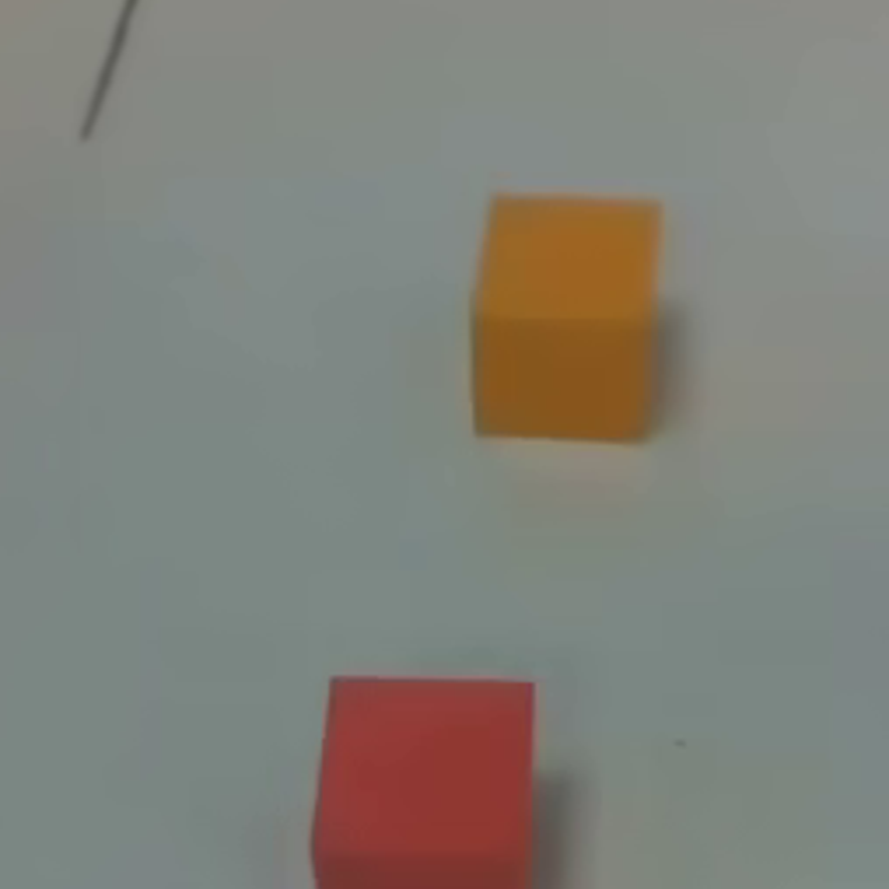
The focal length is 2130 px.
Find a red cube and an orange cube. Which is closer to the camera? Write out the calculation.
Red cube: pixel (425, 757), depth ≈ 40.1 cm
Orange cube: pixel (565, 281), depth ≈ 48.0 cm
Compare the depths: 40.1 < 48.0
Closer: red cube
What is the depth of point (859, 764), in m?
0.447
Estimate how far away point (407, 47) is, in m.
0.607
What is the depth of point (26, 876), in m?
0.432
